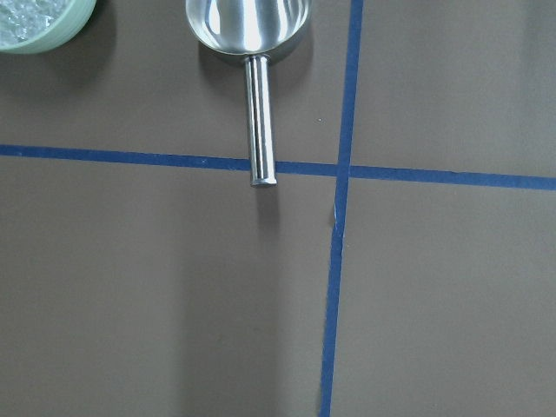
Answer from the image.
Tell me how far into the scene the surface at (70,123) sits, measured from the camera.
Approximately 355 millimeters
I need to know if the surface at (413,105) is closer than 620 millimeters to the camera. (Y/N)
Y
What's the depth of the surface at (427,199) in this frame?
Approximately 326 millimeters
depth from camera for the surface at (3,95)
Approximately 361 millimeters
